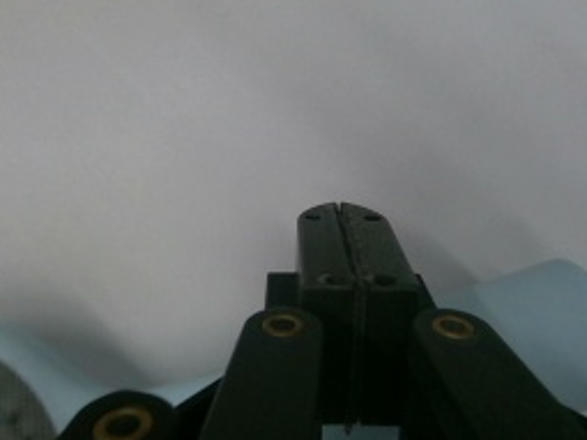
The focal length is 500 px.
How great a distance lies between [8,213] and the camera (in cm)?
13.1

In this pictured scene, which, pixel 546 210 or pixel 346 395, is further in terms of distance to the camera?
pixel 546 210

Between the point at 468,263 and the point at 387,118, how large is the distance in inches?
1.72

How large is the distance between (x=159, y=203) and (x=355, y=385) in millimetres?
75

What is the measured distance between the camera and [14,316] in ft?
0.405

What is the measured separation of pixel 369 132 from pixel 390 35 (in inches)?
1.25

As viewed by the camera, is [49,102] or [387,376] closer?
[387,376]

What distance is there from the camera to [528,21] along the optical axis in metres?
0.144

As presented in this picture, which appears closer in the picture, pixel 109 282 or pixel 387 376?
pixel 387 376

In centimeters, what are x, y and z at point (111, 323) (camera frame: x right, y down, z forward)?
(-4.4, 2.5, 12.2)

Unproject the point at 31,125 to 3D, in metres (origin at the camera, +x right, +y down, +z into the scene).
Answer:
(-0.073, -0.026, 0.137)

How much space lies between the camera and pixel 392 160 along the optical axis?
13.2 centimetres

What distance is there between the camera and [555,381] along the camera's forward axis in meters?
0.092

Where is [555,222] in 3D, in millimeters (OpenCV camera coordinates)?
(66, 1, 126)

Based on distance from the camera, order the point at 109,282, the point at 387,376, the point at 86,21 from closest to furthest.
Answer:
the point at 387,376
the point at 109,282
the point at 86,21

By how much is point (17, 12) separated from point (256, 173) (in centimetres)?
9.1

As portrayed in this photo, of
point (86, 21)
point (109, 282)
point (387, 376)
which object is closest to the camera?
point (387, 376)

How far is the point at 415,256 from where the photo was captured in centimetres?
12.5

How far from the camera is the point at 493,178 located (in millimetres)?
130

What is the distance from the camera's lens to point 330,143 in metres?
0.133

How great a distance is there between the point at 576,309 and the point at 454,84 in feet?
0.217

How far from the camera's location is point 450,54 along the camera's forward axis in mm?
141

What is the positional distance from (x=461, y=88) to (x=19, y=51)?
0.128 metres
